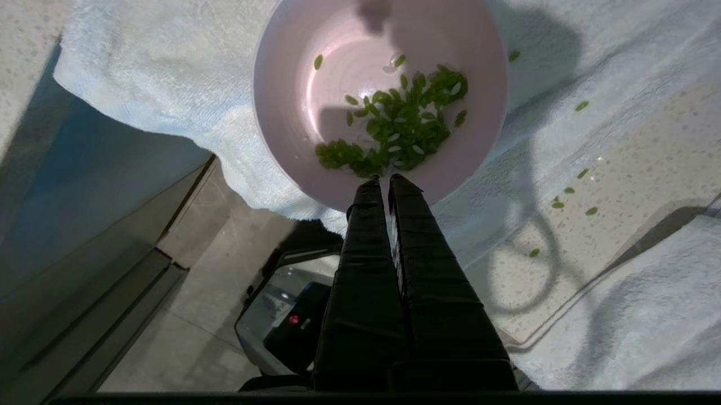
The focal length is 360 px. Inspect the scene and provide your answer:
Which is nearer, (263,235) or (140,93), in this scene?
(140,93)

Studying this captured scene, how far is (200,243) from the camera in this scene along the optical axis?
118.5cm

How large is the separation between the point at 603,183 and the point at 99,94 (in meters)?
0.306

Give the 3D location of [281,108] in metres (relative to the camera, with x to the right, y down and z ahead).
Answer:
(-0.042, -0.050, 0.190)

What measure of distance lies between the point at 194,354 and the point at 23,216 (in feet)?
4.338

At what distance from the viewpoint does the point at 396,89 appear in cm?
20.8

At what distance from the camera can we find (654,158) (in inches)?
9.06

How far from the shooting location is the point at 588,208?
24.6 cm

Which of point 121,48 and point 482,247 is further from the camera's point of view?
point 482,247

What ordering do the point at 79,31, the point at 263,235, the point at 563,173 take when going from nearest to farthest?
the point at 79,31 < the point at 563,173 < the point at 263,235

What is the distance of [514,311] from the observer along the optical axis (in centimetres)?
27.3

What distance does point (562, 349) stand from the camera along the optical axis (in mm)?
274

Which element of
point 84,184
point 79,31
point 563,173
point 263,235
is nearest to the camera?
point 79,31

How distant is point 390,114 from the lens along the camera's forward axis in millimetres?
211

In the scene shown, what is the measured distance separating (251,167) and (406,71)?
0.339 ft

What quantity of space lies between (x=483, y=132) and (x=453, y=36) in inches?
2.05

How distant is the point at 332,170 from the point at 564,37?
14.9 centimetres

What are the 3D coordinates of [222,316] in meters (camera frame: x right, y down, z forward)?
(-0.513, 0.418, 1.344)

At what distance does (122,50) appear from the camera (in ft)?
0.595

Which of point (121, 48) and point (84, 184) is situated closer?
point (121, 48)

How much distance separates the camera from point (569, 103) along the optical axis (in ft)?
0.698

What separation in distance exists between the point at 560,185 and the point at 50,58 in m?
0.311

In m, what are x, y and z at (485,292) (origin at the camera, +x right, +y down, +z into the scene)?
(0.092, 0.065, 0.266)
